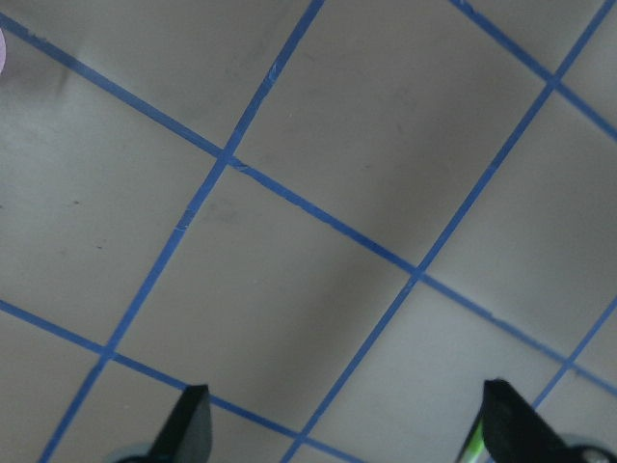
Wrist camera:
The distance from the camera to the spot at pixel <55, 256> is 17.0 in.
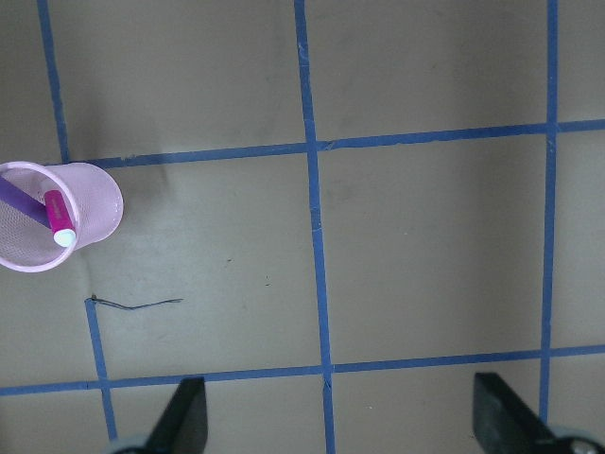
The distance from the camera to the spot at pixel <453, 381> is 19.1 in.
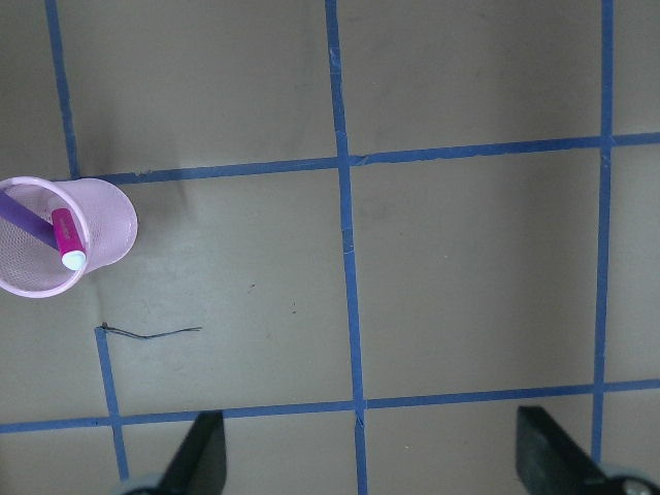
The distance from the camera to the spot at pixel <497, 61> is 16.6 in.
